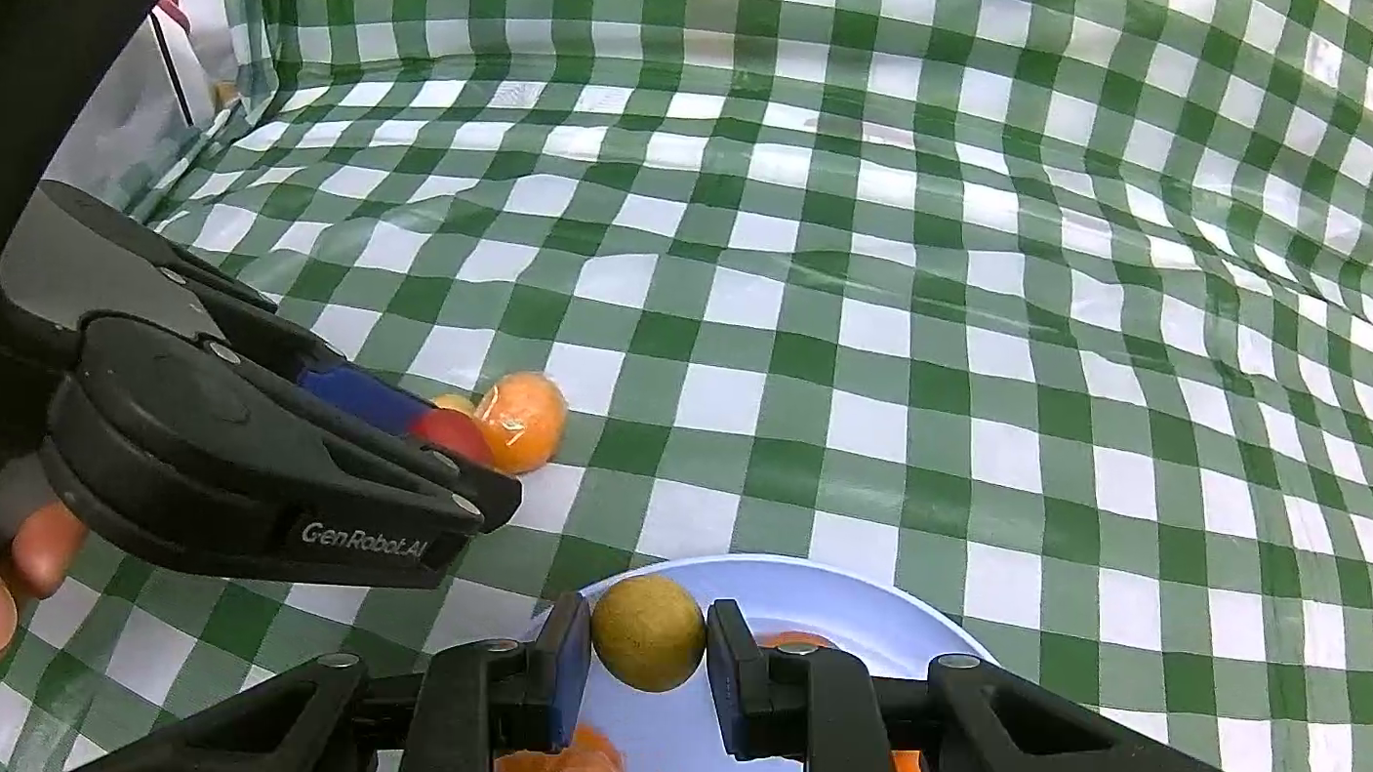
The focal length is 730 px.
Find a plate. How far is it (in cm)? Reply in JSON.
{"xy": [680, 769], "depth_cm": 20.9}
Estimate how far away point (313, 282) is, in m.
0.34
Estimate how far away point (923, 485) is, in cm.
27.2
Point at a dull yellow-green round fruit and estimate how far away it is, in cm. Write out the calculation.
Location: (647, 624)
Edges: (607, 590), (691, 675)
Size in the image = sqrt((691 - 607)^2 + (675 - 590)^2) = 120 px
Real size ≈ 2.3 cm
Depth = focal length * real size / size in the image = 730 * 2.3 / 120 = 14.0 cm
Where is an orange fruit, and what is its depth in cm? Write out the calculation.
Location: (522, 412)
Edges: (506, 375), (542, 465)
Size in the image = sqrt((542 - 506)^2 + (465 - 375)^2) = 97 px
Real size ≈ 3.7 cm
Depth = focal length * real size / size in the image = 730 * 3.7 / 97 = 27.8 cm
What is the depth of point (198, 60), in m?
0.40
